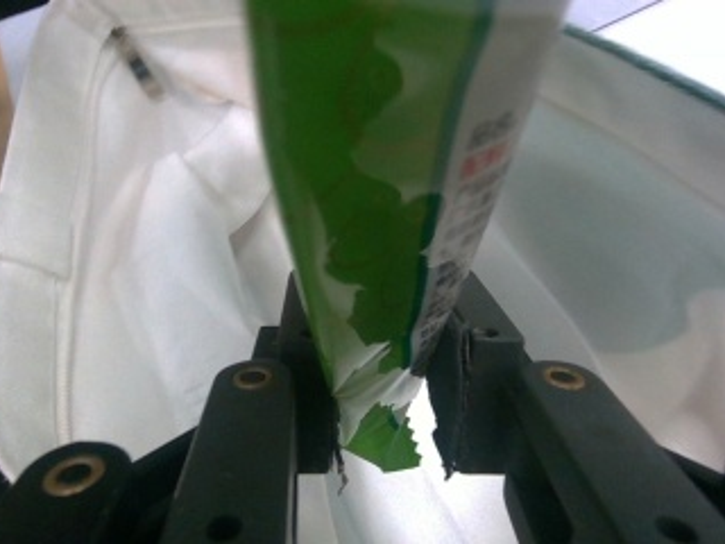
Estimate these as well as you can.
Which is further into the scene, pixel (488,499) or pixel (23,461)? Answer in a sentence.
That's pixel (488,499).
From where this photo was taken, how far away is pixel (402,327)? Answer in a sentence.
The camera is 0.075 m from pixel (402,327).
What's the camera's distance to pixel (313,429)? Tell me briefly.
Close to 0.079 m.
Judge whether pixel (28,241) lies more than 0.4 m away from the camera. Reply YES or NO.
NO
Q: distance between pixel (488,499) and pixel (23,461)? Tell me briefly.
Just about 0.156 m.
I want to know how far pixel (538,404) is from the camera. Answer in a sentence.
The camera is 0.067 m from pixel (538,404).
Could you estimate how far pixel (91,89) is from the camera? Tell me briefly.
About 0.209 m.
